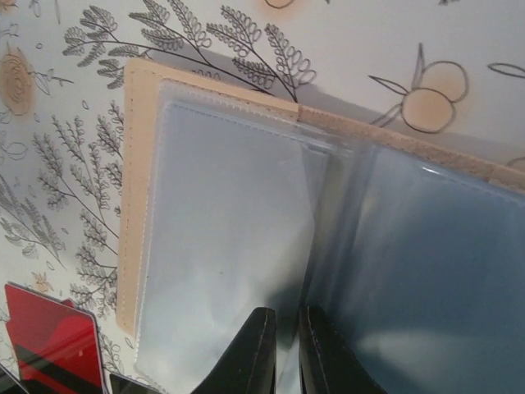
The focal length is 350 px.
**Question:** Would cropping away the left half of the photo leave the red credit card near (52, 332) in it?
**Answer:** no

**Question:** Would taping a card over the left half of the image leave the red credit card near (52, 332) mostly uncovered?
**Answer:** no

